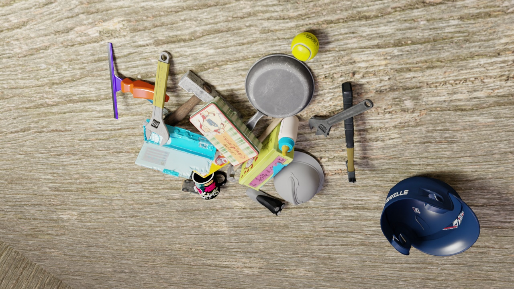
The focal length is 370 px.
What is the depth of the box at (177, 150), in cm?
111.4
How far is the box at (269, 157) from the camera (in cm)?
115.6
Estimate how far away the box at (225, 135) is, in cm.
106.3
